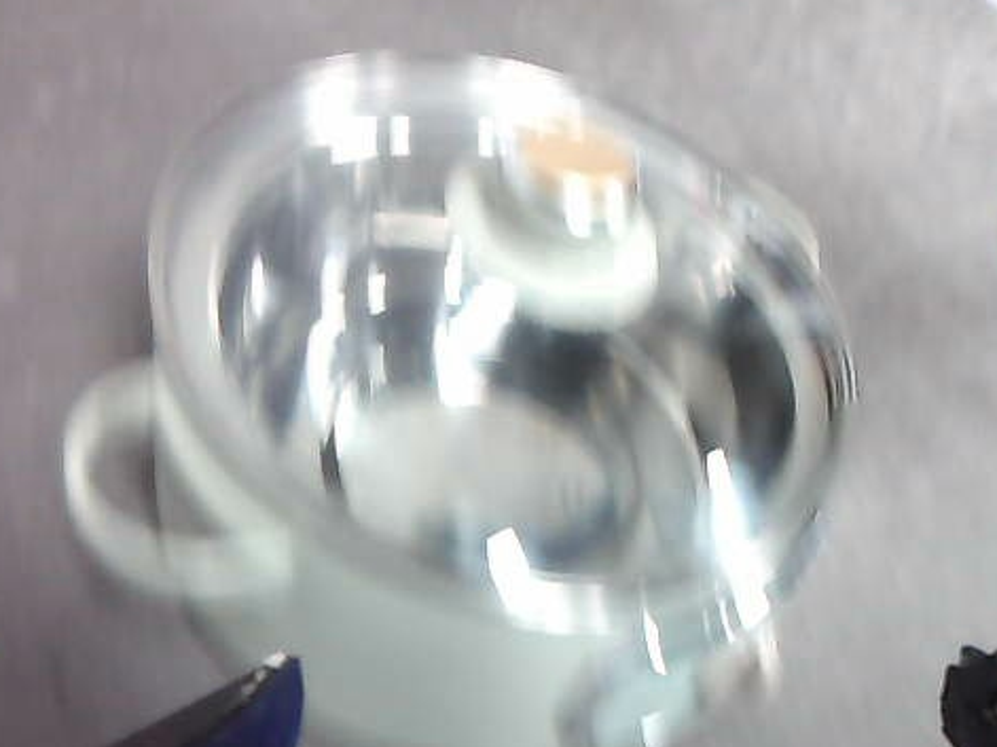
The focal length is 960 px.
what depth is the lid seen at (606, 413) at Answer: Roughly 45.7 centimeters from the viewpoint.
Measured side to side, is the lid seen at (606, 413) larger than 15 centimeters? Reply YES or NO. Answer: YES
